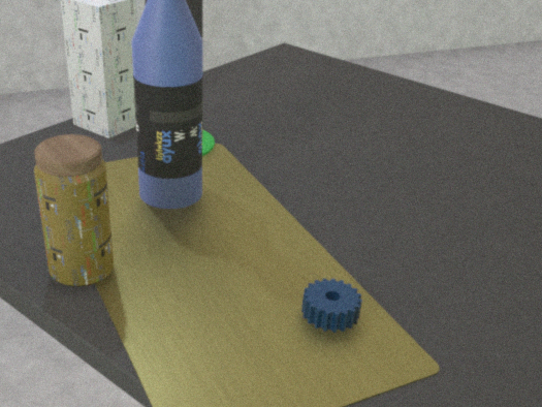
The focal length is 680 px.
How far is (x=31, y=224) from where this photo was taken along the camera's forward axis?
0.747 m

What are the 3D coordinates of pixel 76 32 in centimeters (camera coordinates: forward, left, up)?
(89.4, 25.6, 22.5)

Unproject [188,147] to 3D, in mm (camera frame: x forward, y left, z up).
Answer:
(760, 93, 63)

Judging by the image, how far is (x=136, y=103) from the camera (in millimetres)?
743

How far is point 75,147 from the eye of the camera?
60.8 cm

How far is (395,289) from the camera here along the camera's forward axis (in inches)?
27.06

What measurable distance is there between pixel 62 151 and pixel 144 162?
0.577ft

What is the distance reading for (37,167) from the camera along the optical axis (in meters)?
0.606

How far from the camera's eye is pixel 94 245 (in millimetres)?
633

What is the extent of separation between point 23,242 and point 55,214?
13.5 cm

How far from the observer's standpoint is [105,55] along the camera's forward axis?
2.913 ft

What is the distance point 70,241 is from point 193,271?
0.131 metres

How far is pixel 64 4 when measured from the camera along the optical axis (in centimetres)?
88.6

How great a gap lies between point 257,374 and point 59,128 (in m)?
0.552
